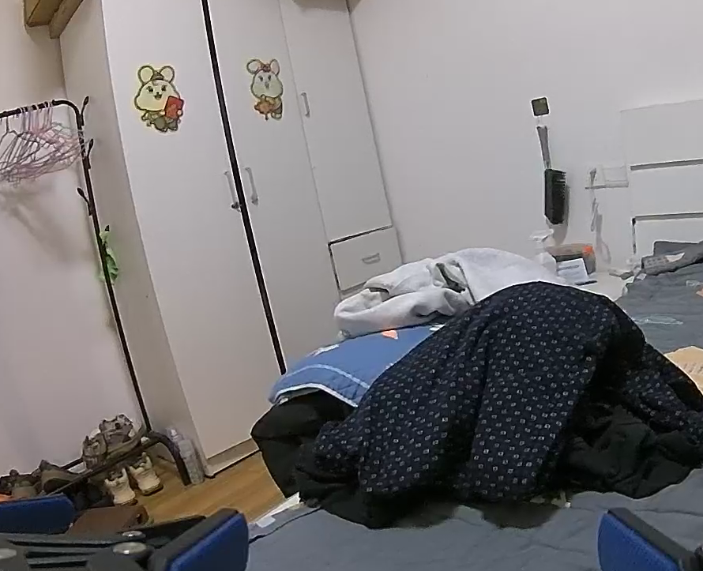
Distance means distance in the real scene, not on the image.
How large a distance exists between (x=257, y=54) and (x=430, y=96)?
71.0cm

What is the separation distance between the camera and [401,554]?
0.547 metres

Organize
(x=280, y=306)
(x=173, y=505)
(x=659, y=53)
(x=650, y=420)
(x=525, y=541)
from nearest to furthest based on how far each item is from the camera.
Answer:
(x=525, y=541), (x=650, y=420), (x=659, y=53), (x=173, y=505), (x=280, y=306)

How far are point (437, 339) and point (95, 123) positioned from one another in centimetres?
171.4

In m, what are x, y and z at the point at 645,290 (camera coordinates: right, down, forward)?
(0.730, -0.005, 1.345)

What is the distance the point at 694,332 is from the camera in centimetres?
98.0

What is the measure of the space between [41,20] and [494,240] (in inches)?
82.13

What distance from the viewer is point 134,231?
6.135ft

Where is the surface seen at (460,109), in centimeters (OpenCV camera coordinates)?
(41.0, -70.6, 223.9)

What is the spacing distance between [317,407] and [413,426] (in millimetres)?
494

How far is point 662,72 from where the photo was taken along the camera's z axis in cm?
160.5

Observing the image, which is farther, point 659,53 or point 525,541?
point 659,53

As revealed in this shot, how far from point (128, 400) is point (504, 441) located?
1.981m

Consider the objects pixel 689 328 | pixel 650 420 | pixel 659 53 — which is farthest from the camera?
pixel 659 53

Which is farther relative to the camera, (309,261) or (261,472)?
(309,261)

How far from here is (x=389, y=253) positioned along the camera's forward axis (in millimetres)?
2583

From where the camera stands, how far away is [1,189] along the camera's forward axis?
6.391ft

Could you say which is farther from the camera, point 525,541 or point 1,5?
point 1,5

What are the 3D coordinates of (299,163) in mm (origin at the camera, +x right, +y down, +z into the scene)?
(-205, -477, 2257)

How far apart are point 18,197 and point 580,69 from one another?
81.90 inches

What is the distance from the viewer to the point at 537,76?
1.958m

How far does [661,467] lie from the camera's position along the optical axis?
0.556 meters

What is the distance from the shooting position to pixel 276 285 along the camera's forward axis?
2157mm
